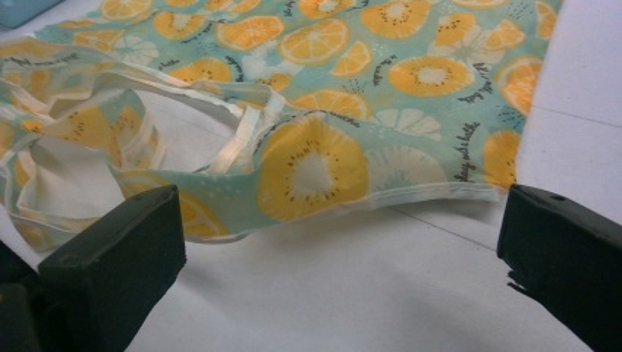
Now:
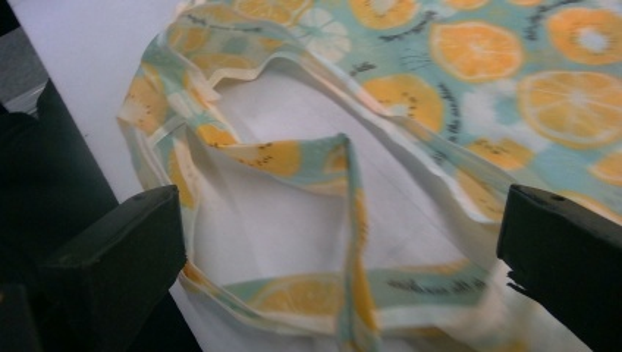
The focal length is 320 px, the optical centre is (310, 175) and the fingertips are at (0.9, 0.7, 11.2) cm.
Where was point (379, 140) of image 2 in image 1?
[185, 103]
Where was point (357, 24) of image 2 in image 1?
[164, 39]
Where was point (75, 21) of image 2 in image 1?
out of view
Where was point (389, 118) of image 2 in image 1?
[191, 87]
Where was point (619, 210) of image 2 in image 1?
[351, 89]
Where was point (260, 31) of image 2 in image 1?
[78, 57]
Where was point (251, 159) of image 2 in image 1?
[69, 131]
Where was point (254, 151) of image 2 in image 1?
[67, 123]
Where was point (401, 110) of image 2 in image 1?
[200, 80]
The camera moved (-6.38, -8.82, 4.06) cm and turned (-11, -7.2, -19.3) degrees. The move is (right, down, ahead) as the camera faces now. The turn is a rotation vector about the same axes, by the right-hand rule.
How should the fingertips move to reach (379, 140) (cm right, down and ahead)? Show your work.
Match in image 1: (185, 103)
Lens distortion: small
Without the rotation = (185, 103) rotated by (11, 7.2, 19.3) degrees = (263, 7)
Disparity in y = 7 - 140 = -133 px
Pixels from centre = 7 - 175 = -168 px
Depth = (focal length * move down - pixels from centre * move ahead) / disparity = (320 * (-8.82) - (-168) * 4.06) / (-133) = (-2822.4 - (-682.08)) / (-133) = -2140.32 / (-133) = 16.1 cm
Right of the camera = (x - centre x) * depth / focal length = (379 - 310) * 16.1 / 320 = 3.5 cm
Down from the camera = (y - centre y) * depth / focal length = (140 - 175) * 16.1 / 320 = -1.8 cm
Offset = (right, down, depth) - fingertips = (3.5, -1.8, 16.1) - (0.9, 0.7, 11.2) = (2.6, -2.5, 4.9) cm
Is that point where the fingertips would close? no
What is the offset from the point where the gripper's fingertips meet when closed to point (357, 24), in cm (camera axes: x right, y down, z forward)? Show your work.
Match in image 1: (164, 39)
Lens distortion: small
Without the rotation = (164, 39) rotated by (11, 7.2, 19.3) degrees = (262, -72)
Disparity in y = -72 - 24 = -96 px
Pixels from centre = -72 - 175 = -247 px
Depth = (focal length * move down - pixels from centre * move ahead) / disparity = (320 * (-8.82) - (-247) * 4.06) / (-96) = (-2822.4 - (-1002.82)) / (-96) = -1819.58 / (-96) = 19.0 cm
Right of the camera = (x - centre x) * depth / focal length = (357 - 310) * 19.0 / 320 = 2.8 cm
Down from the camera = (y - centre y) * depth / focal length = (24 - 175) * 19.0 / 320 = -9.0 cm
Offset = (right, down, depth) - fingertips = (2.8, -9.0, 19.0) - (0.9, 0.7, 11.2) = (1.9, -9.7, 7.8) cm
Is that point where the fingertips would close? no
